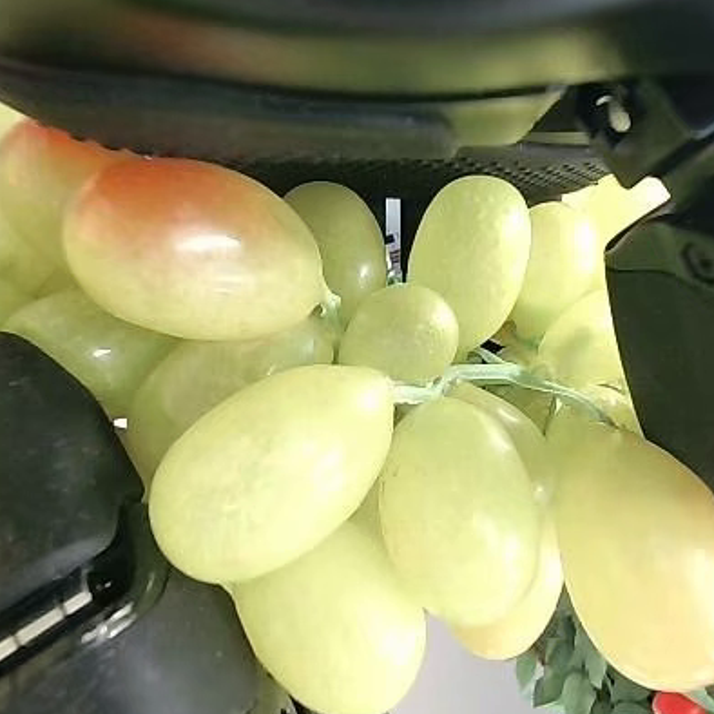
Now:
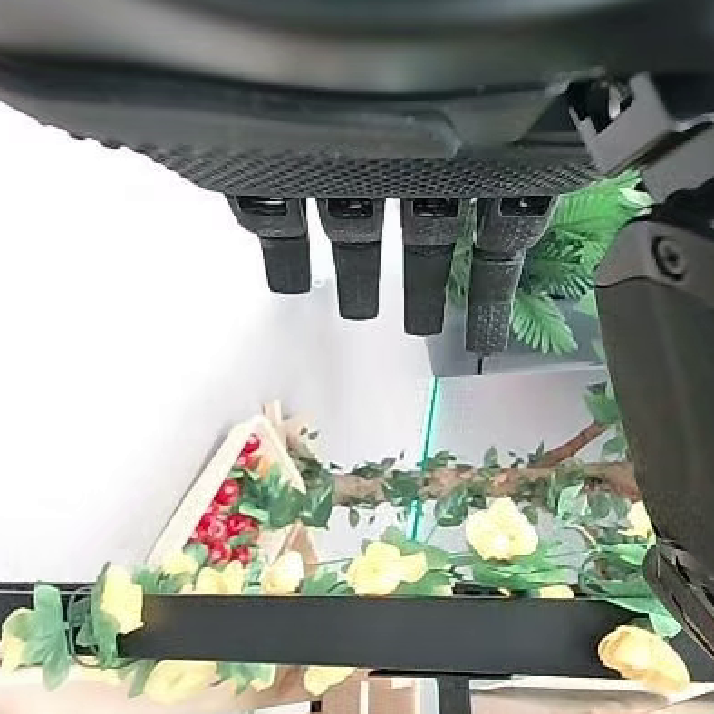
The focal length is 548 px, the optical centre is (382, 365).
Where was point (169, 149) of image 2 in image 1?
on the gripper
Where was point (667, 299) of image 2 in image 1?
on the gripper
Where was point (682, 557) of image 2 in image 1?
on the gripper
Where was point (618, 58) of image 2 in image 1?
on the gripper
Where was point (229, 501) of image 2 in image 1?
hidden
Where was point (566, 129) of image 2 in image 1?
on the gripper
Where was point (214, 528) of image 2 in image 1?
out of view
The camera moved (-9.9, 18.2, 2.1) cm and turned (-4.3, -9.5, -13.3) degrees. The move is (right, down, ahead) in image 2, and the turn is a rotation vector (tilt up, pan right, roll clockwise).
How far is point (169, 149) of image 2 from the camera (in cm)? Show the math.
In image 1: it moves with the camera, so can't triangulate
Depth ~ 6.6 cm
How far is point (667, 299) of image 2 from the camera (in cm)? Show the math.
In image 1: it moves with the camera, so can't triangulate
Depth ~ 6.3 cm
